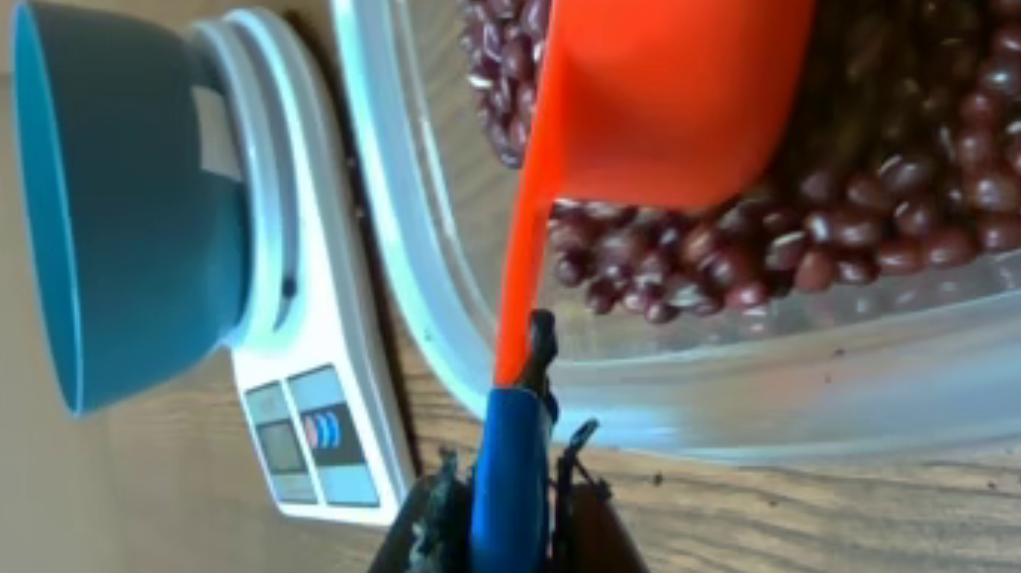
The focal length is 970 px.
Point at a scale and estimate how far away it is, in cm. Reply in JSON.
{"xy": [307, 342], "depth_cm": 37.7}
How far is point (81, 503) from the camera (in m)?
1.067
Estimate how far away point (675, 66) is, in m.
0.114
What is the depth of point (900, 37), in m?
0.131
